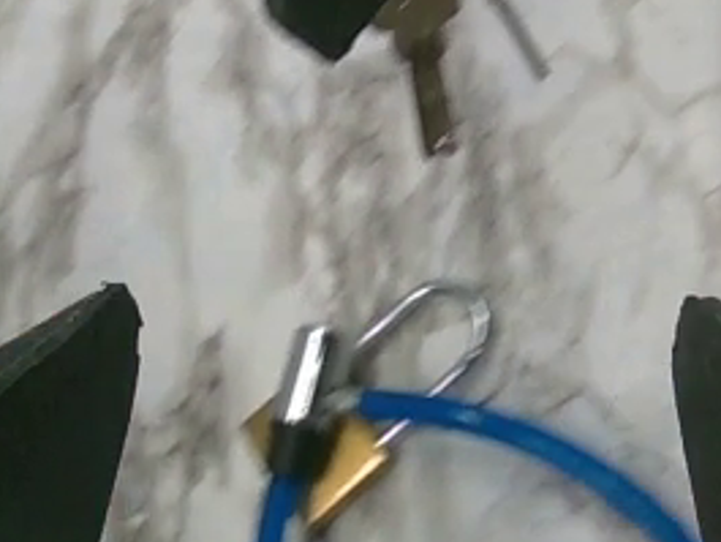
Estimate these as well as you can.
Looking through the camera, the brass padlock at (x=349, y=475) is about 17.3 in away.
When the surface at (x=401, y=227) and the surface at (x=9, y=58) are compared by camera distance, the farther is the surface at (x=9, y=58).
Between the surface at (x=281, y=221) and the surface at (x=72, y=518), the lens is nearest to the surface at (x=72, y=518).
In the real scene, the surface at (x=72, y=518) and the brass padlock at (x=349, y=475) are separated by 12.8 in, point to point.
The distance of the surface at (x=401, y=227) from the surface at (x=221, y=102) is about 5.2 in.
